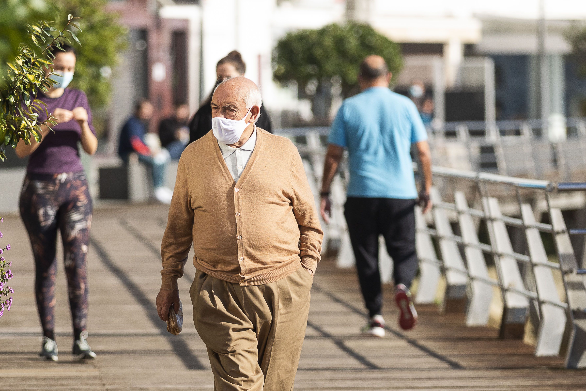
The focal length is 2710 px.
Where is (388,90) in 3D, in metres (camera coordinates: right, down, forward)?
(0.63, -0.69, 17.90)

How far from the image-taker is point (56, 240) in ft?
53.0

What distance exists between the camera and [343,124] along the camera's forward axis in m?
17.8

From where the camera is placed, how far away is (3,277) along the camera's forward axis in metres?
12.0

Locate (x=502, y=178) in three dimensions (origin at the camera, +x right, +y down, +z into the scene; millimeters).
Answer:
(1478, -123, 19178)

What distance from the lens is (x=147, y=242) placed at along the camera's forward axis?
32774 millimetres

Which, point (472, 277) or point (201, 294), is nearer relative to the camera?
point (201, 294)

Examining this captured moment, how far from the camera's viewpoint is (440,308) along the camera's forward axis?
73.5ft

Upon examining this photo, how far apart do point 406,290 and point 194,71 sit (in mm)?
52488

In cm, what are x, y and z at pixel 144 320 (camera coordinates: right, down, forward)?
(-114, 96, 2090)

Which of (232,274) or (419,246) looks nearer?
(232,274)

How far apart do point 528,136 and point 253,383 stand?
46792mm

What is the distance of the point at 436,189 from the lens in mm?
24784

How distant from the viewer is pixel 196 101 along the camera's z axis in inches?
2813

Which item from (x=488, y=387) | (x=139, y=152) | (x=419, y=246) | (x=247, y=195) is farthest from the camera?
(x=139, y=152)

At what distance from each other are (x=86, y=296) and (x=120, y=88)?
50.5 metres

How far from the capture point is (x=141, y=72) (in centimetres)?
6811

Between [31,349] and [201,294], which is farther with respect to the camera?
[31,349]

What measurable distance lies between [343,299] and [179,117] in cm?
2455

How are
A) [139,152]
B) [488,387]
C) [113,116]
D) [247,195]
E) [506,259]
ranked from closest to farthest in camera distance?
[247,195] < [488,387] < [506,259] < [139,152] < [113,116]

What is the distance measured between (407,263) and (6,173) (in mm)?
22984

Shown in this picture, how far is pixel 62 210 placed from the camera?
15.7 m

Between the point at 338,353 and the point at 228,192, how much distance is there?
277 inches
